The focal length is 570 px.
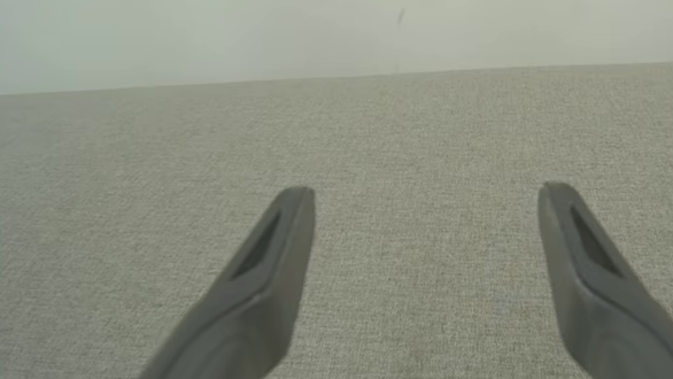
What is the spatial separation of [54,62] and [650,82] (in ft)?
2.216

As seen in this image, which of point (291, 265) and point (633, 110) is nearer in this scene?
point (291, 265)

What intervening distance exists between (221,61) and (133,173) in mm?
339

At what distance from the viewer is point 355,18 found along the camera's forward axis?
0.601m

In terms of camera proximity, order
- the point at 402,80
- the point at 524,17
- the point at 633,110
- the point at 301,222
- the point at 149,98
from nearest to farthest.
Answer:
the point at 301,222
the point at 633,110
the point at 402,80
the point at 149,98
the point at 524,17

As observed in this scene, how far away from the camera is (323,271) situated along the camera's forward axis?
0.847ft

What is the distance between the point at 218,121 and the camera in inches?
16.44

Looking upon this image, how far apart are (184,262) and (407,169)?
12.3 cm

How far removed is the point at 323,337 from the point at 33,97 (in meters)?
0.434

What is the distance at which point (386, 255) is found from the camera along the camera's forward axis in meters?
0.258

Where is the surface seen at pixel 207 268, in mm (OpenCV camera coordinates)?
(-59, 37, 278)

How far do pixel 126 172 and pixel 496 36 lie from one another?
0.384m

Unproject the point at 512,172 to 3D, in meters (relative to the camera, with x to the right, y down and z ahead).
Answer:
(0.095, -0.009, 0.291)

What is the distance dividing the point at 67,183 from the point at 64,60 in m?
0.423

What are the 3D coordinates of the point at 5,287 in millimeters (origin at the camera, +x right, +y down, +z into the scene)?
(-158, 47, 301)

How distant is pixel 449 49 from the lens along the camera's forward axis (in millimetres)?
588

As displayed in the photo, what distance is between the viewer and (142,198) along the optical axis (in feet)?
1.115

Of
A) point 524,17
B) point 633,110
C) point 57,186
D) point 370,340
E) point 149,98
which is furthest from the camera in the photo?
point 524,17

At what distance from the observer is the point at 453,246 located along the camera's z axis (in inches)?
10.00

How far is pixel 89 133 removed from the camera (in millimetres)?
433

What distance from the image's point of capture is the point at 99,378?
0.795 ft

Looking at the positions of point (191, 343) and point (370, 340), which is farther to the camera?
point (370, 340)

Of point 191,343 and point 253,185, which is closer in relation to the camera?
point 191,343
